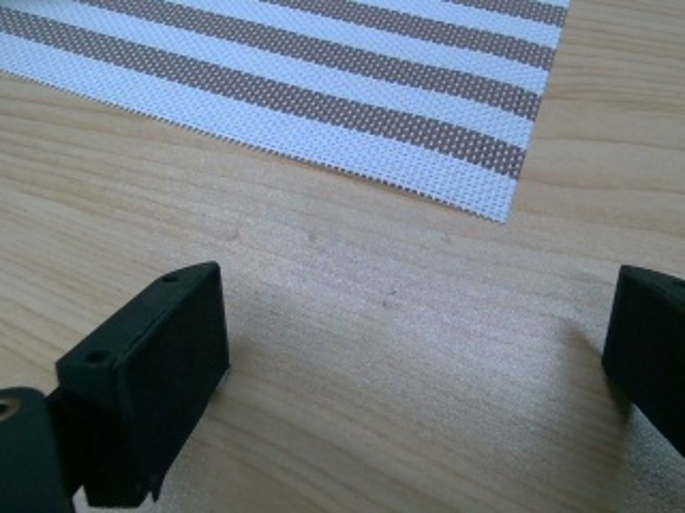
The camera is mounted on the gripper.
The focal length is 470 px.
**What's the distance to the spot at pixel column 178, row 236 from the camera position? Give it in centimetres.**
11.9

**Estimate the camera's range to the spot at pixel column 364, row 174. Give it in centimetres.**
12.4

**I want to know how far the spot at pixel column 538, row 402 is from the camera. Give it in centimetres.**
9.4

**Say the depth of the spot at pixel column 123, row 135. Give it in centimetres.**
13.7

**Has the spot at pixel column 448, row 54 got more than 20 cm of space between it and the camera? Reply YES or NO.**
NO

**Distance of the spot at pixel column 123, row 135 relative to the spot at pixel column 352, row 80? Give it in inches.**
2.7

